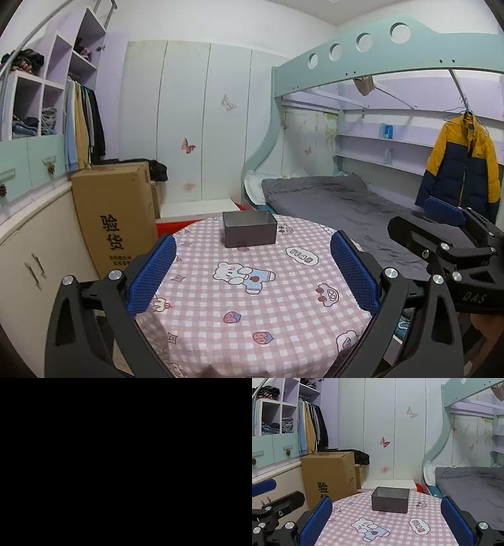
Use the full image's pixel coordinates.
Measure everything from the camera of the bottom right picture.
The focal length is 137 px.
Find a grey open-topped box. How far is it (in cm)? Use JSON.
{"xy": [390, 500], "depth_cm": 49.3}
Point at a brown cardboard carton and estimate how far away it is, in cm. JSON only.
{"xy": [329, 476], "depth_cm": 107.2}
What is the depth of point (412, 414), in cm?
162.8
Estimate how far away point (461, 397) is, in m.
1.05
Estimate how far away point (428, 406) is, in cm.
159.5
